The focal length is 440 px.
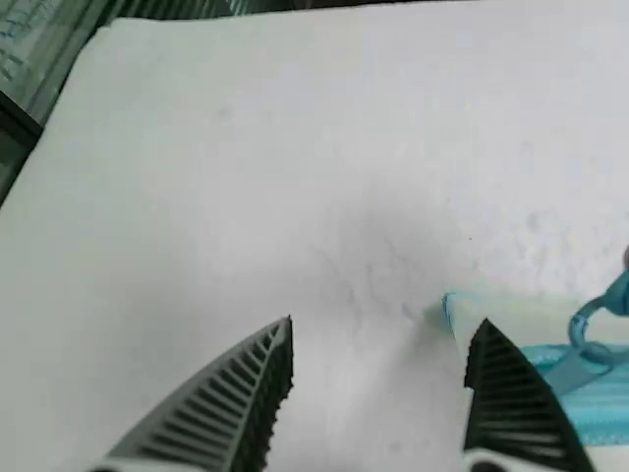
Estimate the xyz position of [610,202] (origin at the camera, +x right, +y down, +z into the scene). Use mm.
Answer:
(214, -27, 321)

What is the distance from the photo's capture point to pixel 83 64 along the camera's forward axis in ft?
1.92

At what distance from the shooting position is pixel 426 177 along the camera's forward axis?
1.207ft

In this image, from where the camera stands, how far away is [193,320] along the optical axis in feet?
1.25

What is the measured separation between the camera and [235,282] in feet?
1.26

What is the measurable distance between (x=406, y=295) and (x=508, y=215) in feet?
0.32

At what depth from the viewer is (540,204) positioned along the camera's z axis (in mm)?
334

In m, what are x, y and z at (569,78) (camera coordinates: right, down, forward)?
(0.209, -0.132, 0.365)

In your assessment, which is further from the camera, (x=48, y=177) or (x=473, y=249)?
(x=48, y=177)

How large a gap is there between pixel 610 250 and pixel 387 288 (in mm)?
156

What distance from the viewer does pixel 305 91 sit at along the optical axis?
1.449 feet

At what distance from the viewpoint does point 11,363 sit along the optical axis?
0.42 metres

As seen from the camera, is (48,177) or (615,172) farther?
(48,177)

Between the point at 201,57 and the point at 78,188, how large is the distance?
0.20 m

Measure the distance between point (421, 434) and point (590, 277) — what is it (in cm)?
15.7

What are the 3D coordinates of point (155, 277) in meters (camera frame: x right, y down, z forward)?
(-0.147, 0.036, 0.412)

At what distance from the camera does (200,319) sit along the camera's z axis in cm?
38.0

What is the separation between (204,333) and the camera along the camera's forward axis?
1.224 ft

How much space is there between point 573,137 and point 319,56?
248 mm

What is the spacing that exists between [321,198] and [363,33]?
0.609 feet
